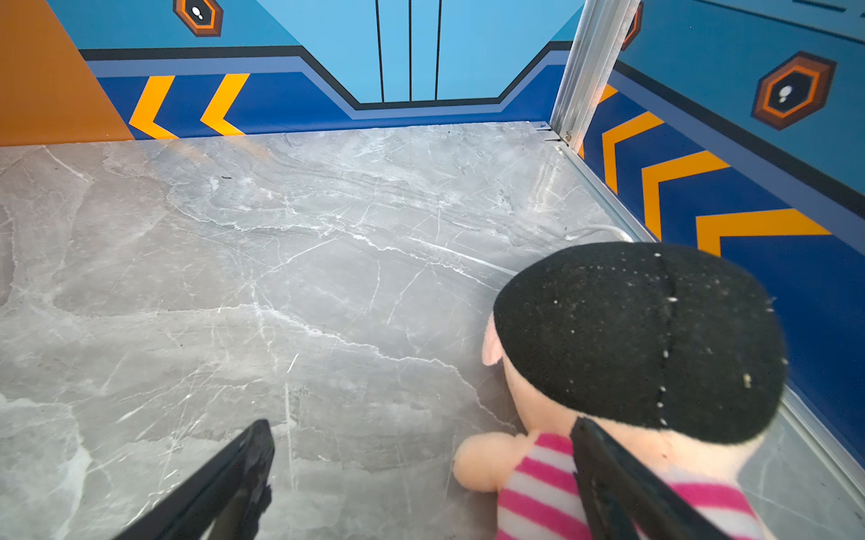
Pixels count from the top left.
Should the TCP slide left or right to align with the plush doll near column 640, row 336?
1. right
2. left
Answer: 1. right
